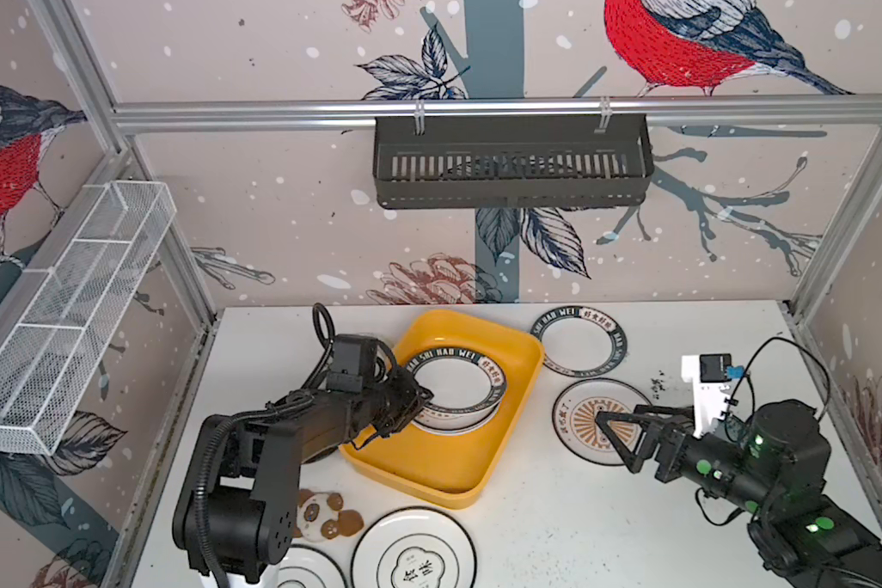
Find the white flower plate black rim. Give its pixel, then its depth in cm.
(413, 567), 89.3 cm
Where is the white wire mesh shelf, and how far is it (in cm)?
(131, 217), 93.9 cm
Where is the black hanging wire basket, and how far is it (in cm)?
(603, 159), 95.4 cm
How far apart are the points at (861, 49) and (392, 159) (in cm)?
69.5
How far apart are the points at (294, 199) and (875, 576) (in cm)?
97.8
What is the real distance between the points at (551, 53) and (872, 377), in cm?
74.5
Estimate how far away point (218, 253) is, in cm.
116.8
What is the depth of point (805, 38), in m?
0.89
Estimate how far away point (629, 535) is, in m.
0.94
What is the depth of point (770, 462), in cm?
59.1
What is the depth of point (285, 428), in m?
0.58
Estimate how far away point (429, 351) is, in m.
1.11
